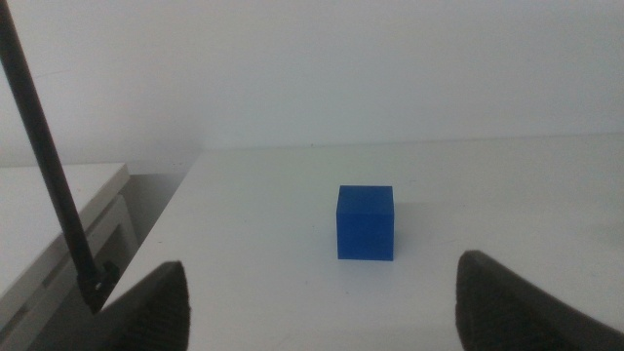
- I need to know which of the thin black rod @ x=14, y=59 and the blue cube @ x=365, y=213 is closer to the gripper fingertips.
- The blue cube.
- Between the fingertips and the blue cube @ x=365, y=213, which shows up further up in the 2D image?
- The blue cube @ x=365, y=213.
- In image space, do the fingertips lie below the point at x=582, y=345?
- No.
